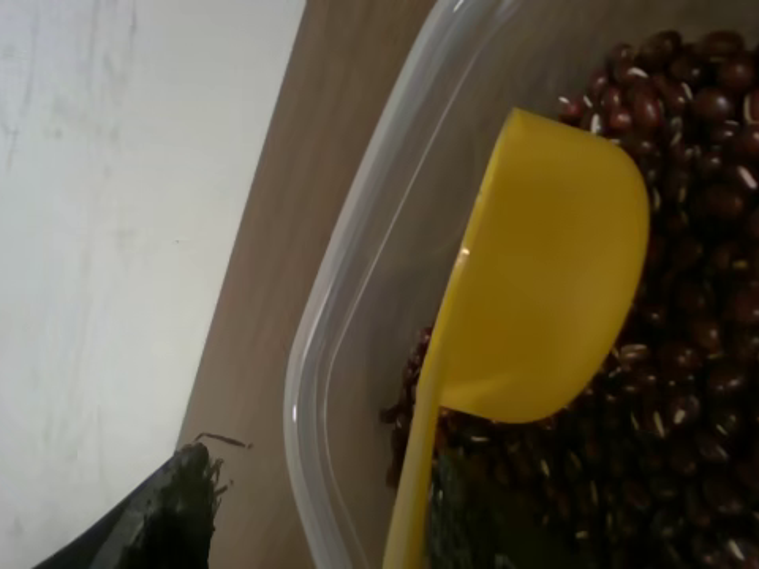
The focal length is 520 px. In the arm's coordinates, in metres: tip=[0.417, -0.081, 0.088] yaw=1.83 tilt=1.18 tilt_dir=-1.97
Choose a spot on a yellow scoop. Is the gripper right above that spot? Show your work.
Yellow scoop: pixel (554, 247)
Spot straight below the gripper: (544, 451)
Error right in the image ~ 0.027 m
Error up in the image ~ 0.040 m
Image right, in the arm's axes = (cos(yaw), sin(yaw)) = (cos(1.83), sin(1.83)) = (-0.256, 0.967)
Image up, in the arm's axes = (-sin(yaw), cos(yaw)) = (-0.967, -0.256)
Move = error right * image right + error up * image up = 0.027 * (-0.256, 0.967) + 0.040 * (-0.967, -0.256) = (-0.046, 0.016) m
Goal = tip + move = (0.417, -0.081) + (-0.046, 0.016) = (0.371, -0.065) m
Length of the move = sqrt((-0.046)**2 + 0.016**2) = 0.049 m
Lined up (within 0.02 m)? 0.049 >= 0.02, so no
